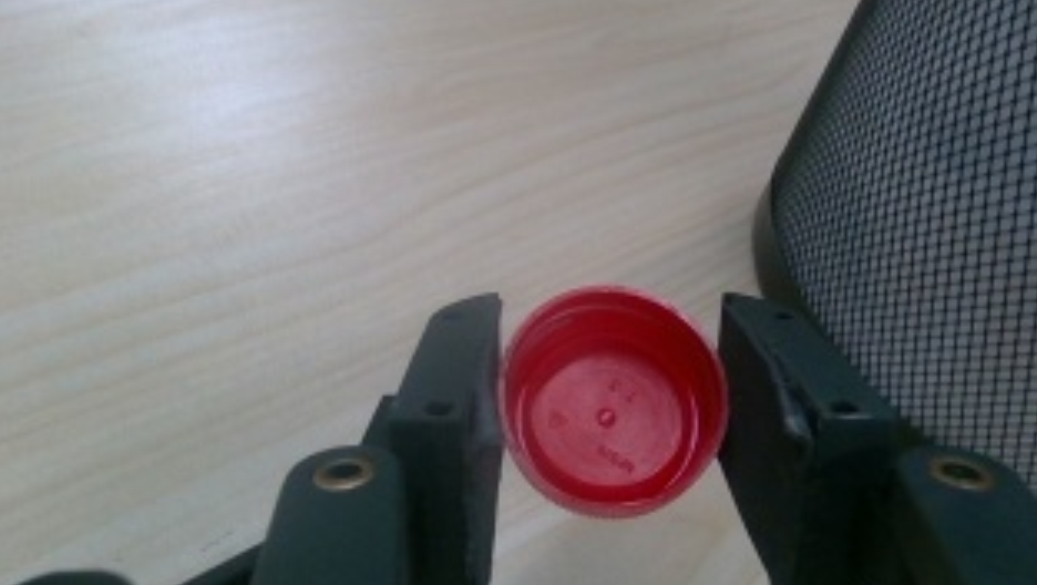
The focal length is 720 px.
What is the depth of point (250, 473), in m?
0.160
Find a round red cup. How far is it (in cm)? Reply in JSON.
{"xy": [613, 390], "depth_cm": 9.8}
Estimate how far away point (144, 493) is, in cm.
15.2
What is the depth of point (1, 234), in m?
0.183
